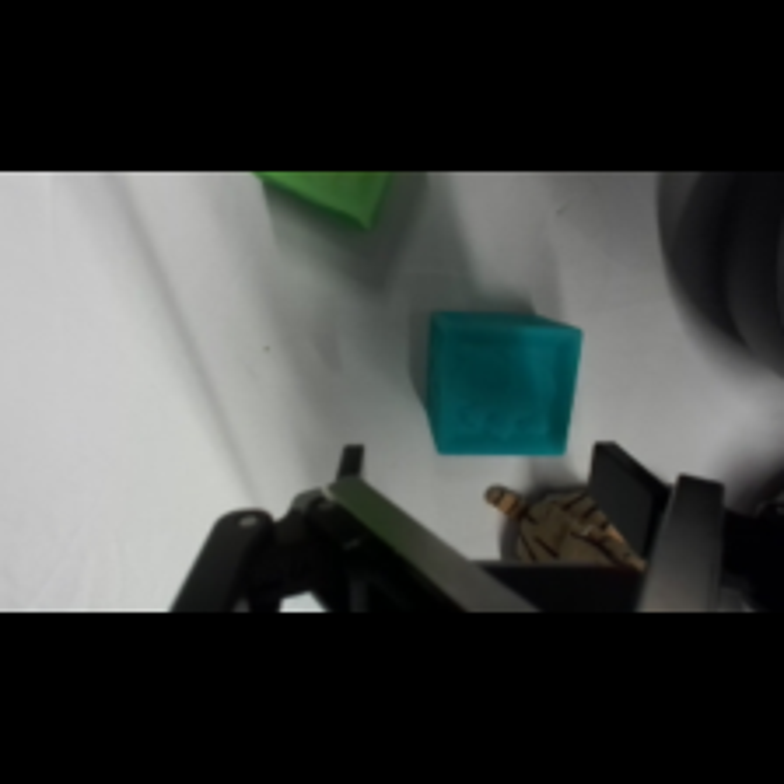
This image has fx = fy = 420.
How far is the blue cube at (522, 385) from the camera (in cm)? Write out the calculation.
Real size ≈ 5.7 cm
Edge pixels: (432, 382), (572, 388)
Size in pixels = √((572 - 432)² + (388 - 382)²) = 140 px
Distance from the camera = focal length × real size / size in pixels = 420 × 5.7 / 140 = 17.1 cm
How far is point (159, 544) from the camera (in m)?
0.245
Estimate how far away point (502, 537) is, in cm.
24.7
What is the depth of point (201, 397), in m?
0.223
